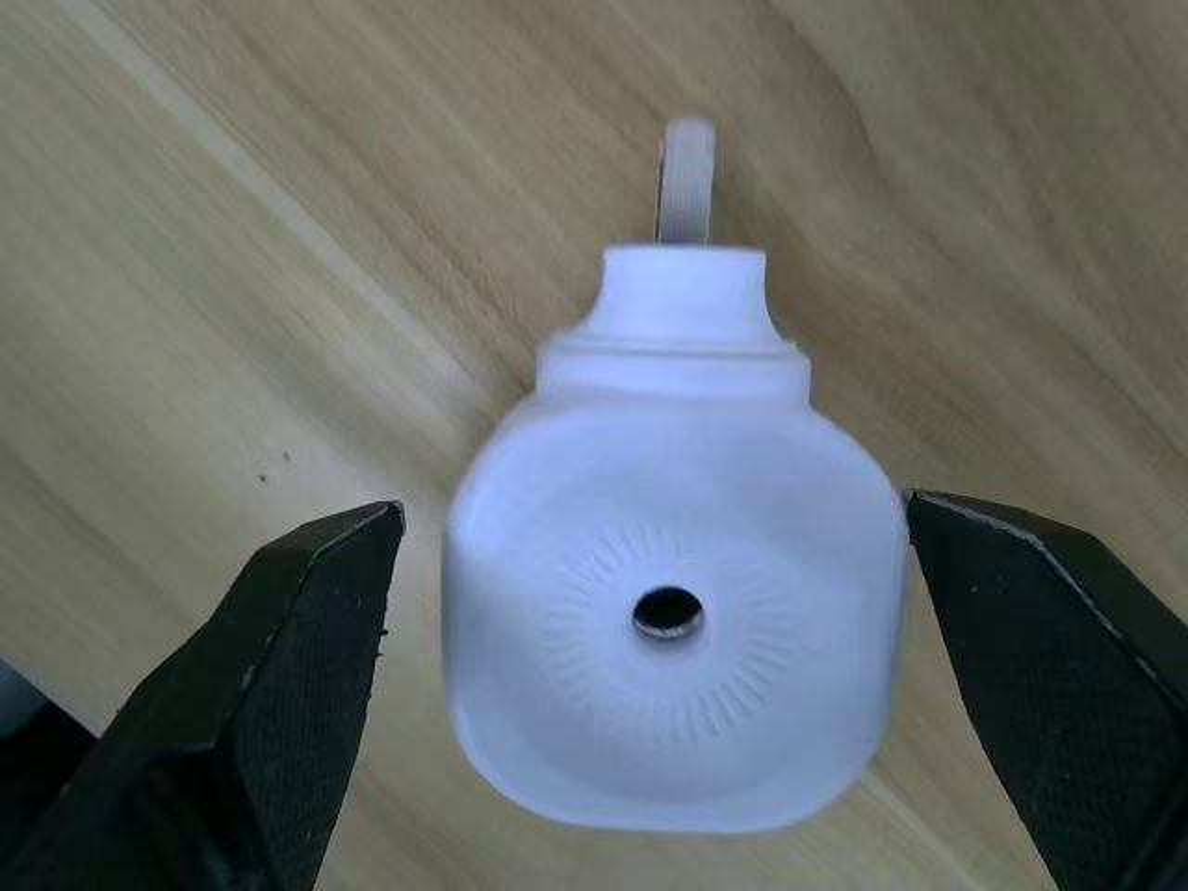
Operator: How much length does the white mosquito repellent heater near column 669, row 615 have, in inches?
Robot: 3.8 inches
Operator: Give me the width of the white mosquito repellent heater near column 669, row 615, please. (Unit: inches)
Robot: 2.0 inches
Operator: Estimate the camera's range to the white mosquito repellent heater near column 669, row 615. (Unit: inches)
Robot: 3.5 inches
